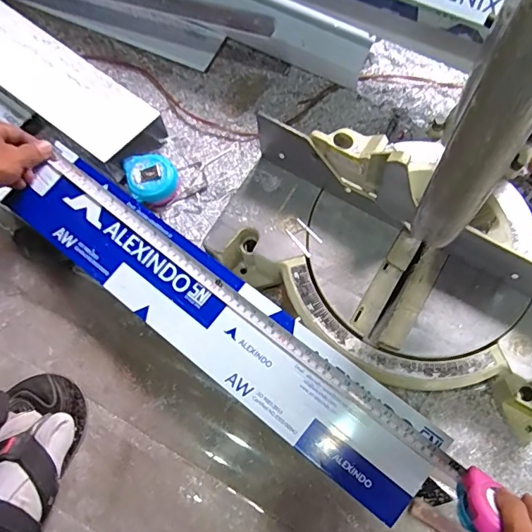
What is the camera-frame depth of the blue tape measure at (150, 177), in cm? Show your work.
Opposite edges: (125, 180), (179, 180)
Physical size across the line of sight ≈ 7.3 cm
Size in the image = 179 − 125 = 54 px
Focal length ≈ 460 px
Depth = focal length × physical size ÷ size in the image = 460 × 7.3 ÷ 54 = 62.2 cm
